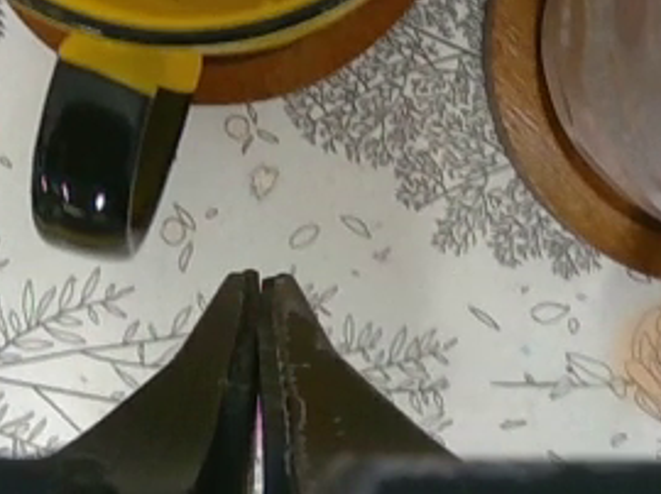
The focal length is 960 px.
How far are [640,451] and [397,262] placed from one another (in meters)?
0.073

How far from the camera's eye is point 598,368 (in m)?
0.231

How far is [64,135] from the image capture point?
0.133 metres

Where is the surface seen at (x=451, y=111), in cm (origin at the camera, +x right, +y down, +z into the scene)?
(2.7, -3.1, 22.0)

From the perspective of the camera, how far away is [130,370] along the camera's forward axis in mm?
227

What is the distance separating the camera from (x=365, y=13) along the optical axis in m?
0.204

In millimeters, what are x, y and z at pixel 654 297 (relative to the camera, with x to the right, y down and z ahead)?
(75, 11, 229)

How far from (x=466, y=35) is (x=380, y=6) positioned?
0.95 inches

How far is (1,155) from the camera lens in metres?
0.217

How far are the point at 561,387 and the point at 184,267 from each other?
0.304 ft

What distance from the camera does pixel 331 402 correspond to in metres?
0.095

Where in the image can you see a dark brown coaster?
(319,45)

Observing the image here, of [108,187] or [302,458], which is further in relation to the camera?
[108,187]

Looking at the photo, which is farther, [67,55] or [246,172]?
[246,172]

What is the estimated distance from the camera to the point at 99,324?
22.5 cm

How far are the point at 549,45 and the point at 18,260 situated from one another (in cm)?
12.8

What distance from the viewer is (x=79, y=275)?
22.2 cm

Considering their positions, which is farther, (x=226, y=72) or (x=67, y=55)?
(x=226, y=72)

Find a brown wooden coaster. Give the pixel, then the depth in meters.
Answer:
[539,106], 0.210 meters
